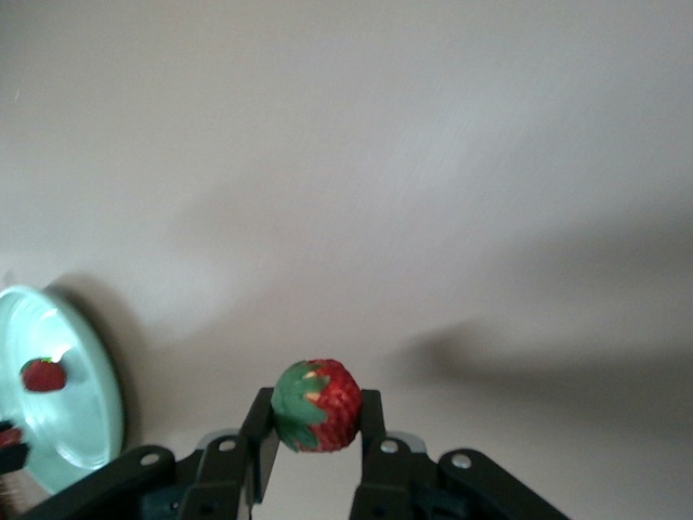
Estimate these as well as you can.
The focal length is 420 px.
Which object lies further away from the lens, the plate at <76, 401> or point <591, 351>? The plate at <76, 401>
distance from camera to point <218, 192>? 26.0 cm
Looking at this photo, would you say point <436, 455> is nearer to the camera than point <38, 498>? Yes
